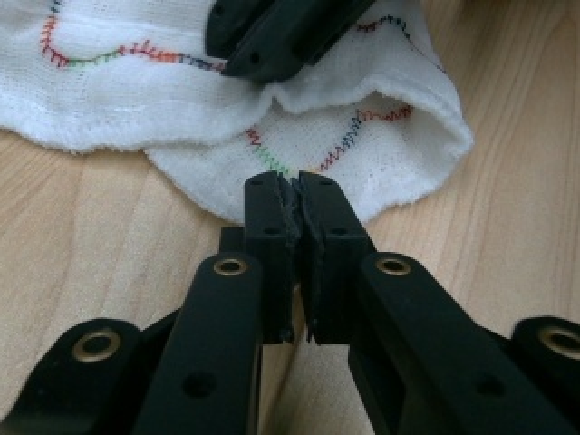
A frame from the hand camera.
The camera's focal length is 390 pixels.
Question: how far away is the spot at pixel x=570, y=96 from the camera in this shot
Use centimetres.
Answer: 14.9 cm

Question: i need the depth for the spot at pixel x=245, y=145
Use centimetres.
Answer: 12.0 cm

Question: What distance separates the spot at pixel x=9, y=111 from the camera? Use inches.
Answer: 4.6 in

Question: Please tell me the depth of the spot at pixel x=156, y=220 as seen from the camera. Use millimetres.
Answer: 111 mm

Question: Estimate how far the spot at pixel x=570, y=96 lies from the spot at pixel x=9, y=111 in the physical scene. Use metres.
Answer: 0.192 m

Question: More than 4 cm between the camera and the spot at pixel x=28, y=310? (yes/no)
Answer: yes

